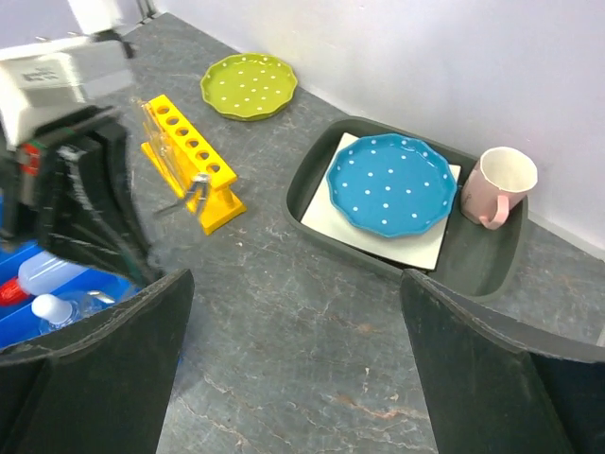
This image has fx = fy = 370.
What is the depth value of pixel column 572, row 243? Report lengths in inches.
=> About 23.9 in from the camera.
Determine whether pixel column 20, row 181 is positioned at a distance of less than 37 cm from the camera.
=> yes
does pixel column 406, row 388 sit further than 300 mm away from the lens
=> yes
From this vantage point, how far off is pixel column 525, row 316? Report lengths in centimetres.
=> Roughly 54.0 cm.
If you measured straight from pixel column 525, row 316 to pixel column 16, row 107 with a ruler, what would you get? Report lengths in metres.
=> They're about 0.623 m apart.
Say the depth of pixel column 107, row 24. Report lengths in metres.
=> Estimated at 0.198 m.
